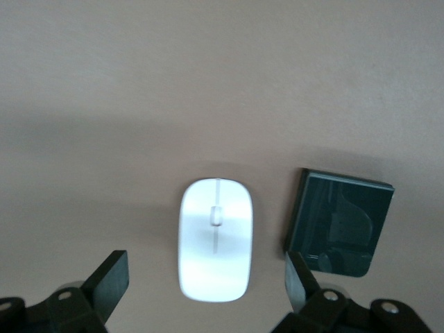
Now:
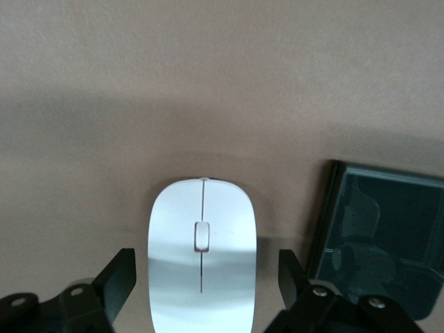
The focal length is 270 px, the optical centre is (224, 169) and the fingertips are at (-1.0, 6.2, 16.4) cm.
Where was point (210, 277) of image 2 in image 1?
[220, 243]
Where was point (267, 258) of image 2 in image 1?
[258, 233]
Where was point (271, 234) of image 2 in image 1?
[261, 217]
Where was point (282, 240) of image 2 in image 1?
[269, 222]
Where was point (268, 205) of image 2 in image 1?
[259, 198]
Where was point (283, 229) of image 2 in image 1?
[269, 214]
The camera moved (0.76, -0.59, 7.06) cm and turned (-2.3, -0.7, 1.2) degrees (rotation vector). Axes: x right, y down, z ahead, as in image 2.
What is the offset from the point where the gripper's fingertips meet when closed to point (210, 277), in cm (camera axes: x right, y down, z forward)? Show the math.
Same point in image 1: (220, 243)
Lens distortion: small
Without the rotation = (220, 243) rotated by (2.3, 0.7, -1.2) degrees = (225, 231)
Shift in y = 231 - 277 = -46 px
Pixels from centre = 231 - 169 = 62 px
Depth = (focal length * move down - pixels from centre * move ahead) / shift = (270 * (-0.59) - 62 * 7.06) / (-46) = (-159.3 - 437.72) / (-46) = -597.02 / (-46) = 13.0 cm
Right of the camera = (x - centre x) * depth / focal length = (210 - 224) * 13.0 / 270 = -0.7 cm
Down from the camera = (y - centre y) * depth / focal length = (277 - 169) * 13.0 / 270 = 5.2 cm
From the fingertips = (right, down, depth) - fingertips = (-0.7, 5.2, 13.0) - (-1.0, 6.2, 16.4) = (0.3, -1.0, -3.4) cm
Between the fingers? maybe
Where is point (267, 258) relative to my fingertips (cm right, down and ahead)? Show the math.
Same point in image 1: (258, 233)
Lens distortion: small
Without the rotation = (258, 233) rotated by (2.3, 0.7, -1.2) degrees = (262, 221)
Shift in y = 221 - 258 = -37 px
Pixels from centre = 221 - 169 = 52 px
Depth = (focal length * move down - pixels from centre * move ahead) / shift = (270 * (-0.59) - 52 * 7.06) / (-37) = (-159.3 - 367.12) / (-37) = -526.42 / (-37) = 14.2 cm
Right of the camera = (x - centre x) * depth / focal length = (267 - 224) * 14.2 / 270 = 2.3 cm
Down from the camera = (y - centre y) * depth / focal length = (258 - 169) * 14.2 / 270 = 4.7 cm
From the fingertips = (right, down, depth) - fingertips = (2.3, 4.7, 14.2) - (-1.0, 6.2, 16.4) = (3.3, -1.5, -2.2) cm
Between the fingers? maybe
